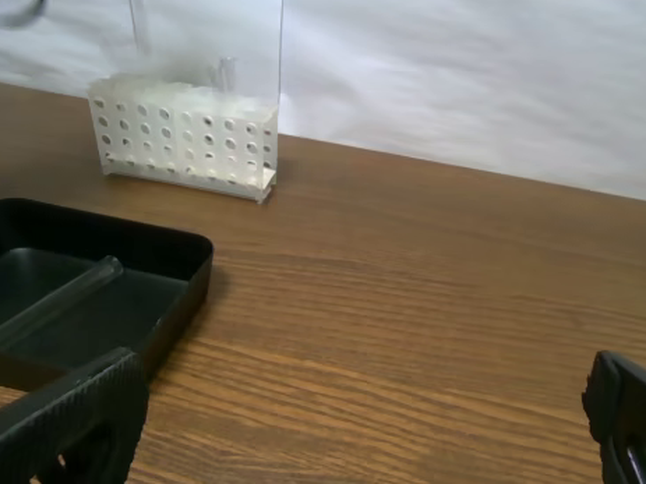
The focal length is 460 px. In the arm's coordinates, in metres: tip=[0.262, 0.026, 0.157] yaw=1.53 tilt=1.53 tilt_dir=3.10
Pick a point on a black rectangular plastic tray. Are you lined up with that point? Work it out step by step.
Black rectangular plastic tray: pixel (18, 248)
Going straight down, the gripper lands: below the image
Gap right in the image ≈ -0.268 m
Gap up in the image ≈ 0.235 m
Image right, in the arm's axes = (cos(yaw), sin(yaw)) = (cos(1.53), sin(1.53)) = (0.041, 0.999)
Image up, in the arm's axes = (-sin(yaw), cos(yaw)) = (-0.999, 0.041)
Move = gap right · image right + gap up · image up = -0.268 · (0.041, 0.999) + 0.235 · (-0.999, 0.041) = (-0.246, -0.258) m
Goal = tip + move = (0.262, 0.026) + (-0.246, -0.258) = (0.016, -0.232) m
Length of the move = √((-0.246)² + (-0.258)²) = 0.356 m
Lined up (within 0.02 m)? 0.356 ≥ 0.02, so no
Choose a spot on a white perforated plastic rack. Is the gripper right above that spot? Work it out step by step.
White perforated plastic rack: pixel (182, 137)
Going straight down, the gripper lands: below the image
Gap right in the image ≈ -0.184 m
Gap up in the image ≈ 0.379 m
Image right, in the arm's axes = (cos(yaw), sin(yaw)) = (cos(1.53), sin(1.53)) = (0.041, 0.999)
Image up, in the arm's axes = (-sin(yaw), cos(yaw)) = (-0.999, 0.041)
Move = gap right · image right + gap up · image up = -0.184 · (0.041, 0.999) + 0.379 · (-0.999, 0.041) = (-0.386, -0.168) m
Goal = tip + move = (0.262, 0.026) + (-0.386, -0.168) = (-0.124, -0.142) m
Length of the move = √((-0.386)² + (-0.168)²) = 0.421 m
Lined up (within 0.02 m)? 0.421 ≥ 0.02, so no
